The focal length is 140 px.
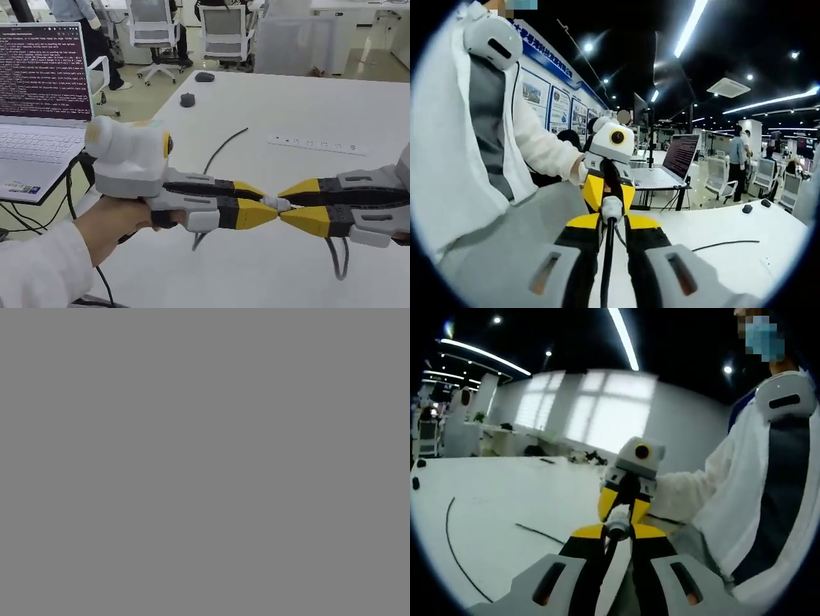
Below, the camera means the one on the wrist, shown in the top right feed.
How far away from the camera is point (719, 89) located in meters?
2.295

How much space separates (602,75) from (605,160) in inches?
154.23

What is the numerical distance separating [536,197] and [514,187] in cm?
6.4

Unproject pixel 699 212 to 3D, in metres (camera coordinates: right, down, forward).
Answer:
(0.432, 0.298, 0.550)

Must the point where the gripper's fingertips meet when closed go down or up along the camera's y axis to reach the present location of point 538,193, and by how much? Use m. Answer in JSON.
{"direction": "down", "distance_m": 0.026}

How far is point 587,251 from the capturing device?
0.200 feet

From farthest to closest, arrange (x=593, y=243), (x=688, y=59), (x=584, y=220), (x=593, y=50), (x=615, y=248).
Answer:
(x=593, y=50) → (x=688, y=59) → (x=615, y=248) → (x=584, y=220) → (x=593, y=243)

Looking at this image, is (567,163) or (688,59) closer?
(567,163)

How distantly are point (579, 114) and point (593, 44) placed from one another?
1.727 m

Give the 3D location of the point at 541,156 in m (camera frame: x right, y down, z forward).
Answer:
(-0.197, 0.004, 0.320)

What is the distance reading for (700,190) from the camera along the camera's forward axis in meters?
2.584

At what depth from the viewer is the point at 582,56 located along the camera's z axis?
245.2 cm

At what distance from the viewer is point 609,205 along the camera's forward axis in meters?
0.128

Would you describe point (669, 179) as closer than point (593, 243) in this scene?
No

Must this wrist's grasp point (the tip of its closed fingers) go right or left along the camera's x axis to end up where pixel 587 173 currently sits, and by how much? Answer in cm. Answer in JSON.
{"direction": "left", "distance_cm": 4.2}

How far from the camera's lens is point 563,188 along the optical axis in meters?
0.344

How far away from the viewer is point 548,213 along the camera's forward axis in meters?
0.262

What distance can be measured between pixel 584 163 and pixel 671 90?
0.667 meters

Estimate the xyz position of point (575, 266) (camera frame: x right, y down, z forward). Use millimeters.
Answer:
(-19, 54, 46)

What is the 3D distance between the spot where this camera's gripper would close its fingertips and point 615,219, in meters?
0.010

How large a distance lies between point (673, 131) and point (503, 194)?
5.148 m

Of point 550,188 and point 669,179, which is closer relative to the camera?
point 550,188

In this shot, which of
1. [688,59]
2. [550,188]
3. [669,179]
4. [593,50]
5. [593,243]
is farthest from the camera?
[593,50]

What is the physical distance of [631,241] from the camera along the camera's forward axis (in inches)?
2.86

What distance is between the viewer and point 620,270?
10.59 inches

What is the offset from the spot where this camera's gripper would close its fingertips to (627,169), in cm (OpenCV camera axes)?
(1.7, -3.6, 10.8)

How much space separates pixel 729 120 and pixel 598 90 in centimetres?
585.0
